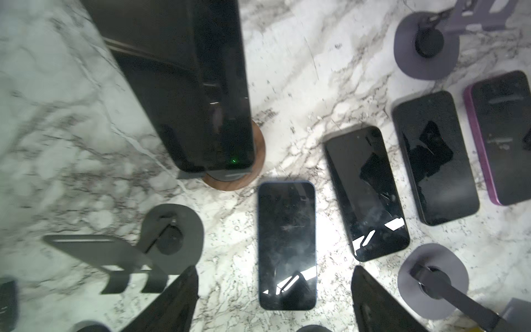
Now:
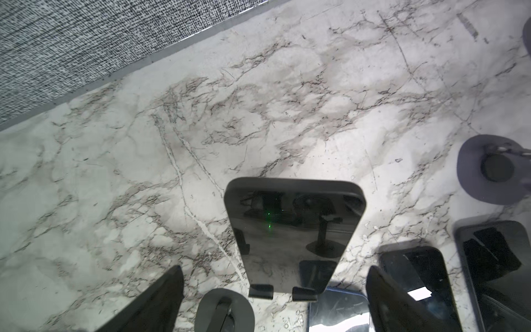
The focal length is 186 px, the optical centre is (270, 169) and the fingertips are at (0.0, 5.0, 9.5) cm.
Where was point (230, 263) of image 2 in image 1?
[170, 177]
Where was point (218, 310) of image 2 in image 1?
[160, 222]
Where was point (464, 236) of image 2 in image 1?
[400, 111]
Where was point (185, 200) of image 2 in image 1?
[109, 116]
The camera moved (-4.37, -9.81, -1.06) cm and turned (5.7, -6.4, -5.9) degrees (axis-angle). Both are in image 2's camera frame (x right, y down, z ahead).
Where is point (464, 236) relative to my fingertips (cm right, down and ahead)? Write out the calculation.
Same point in image 1: (400, 111)
Lens distortion: small, but non-square pixels can throw off triangulation
Depth by eye: about 21.6 cm
Right of the camera: about 22.5 cm
Down from the camera: about 7.3 cm
Offset = (right, down, depth) - fingertips = (22.5, 7.3, 21.6) - (0.0, 5.0, 9.5) = (22.5, 2.3, 12.1) cm
Would closing now pinch that exact spot? no
